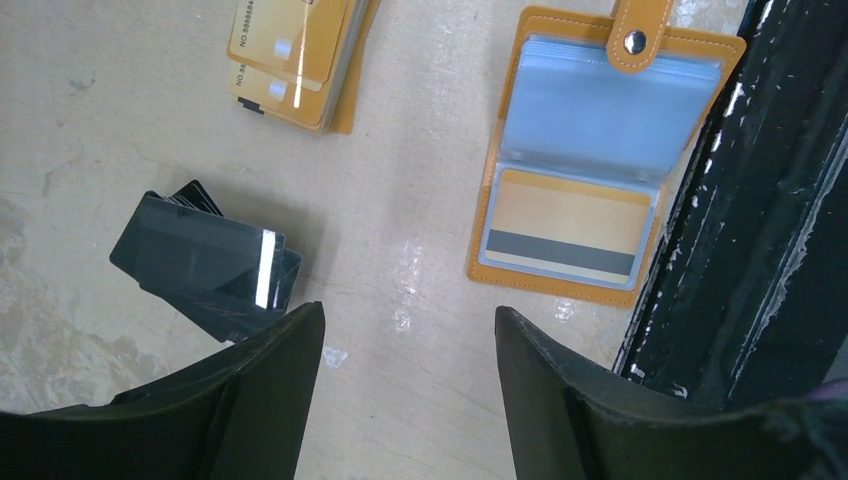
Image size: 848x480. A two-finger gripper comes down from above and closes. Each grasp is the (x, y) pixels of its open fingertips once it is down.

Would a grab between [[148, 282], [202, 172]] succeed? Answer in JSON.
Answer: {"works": true}

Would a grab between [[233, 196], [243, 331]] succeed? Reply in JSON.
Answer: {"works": true}

